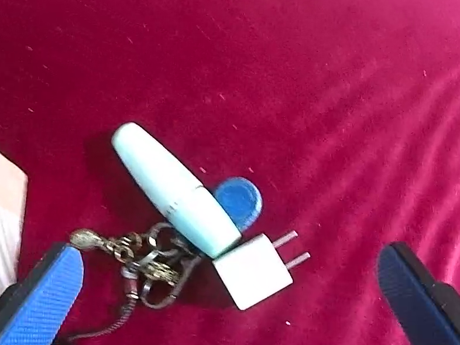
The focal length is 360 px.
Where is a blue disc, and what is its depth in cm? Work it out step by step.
Pixel: (239, 206)
Edges: (226, 180), (256, 219)
Span in pixels = √((256 − 226)² + (219 − 180)²) = 49 px
Actual span ≈ 2.7 cm
Depth = focal length × actual span ÷ span in pixels = 360 × 2.7 ÷ 49 = 19.8 cm
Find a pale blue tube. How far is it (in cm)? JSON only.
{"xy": [174, 197], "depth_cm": 17.6}
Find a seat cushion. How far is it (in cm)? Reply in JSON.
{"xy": [414, 115], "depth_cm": 22.2}
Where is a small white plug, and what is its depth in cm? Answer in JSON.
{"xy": [254, 271], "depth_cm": 16.1}
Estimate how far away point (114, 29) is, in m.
0.248
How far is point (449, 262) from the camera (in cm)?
18.4
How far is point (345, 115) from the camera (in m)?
0.221
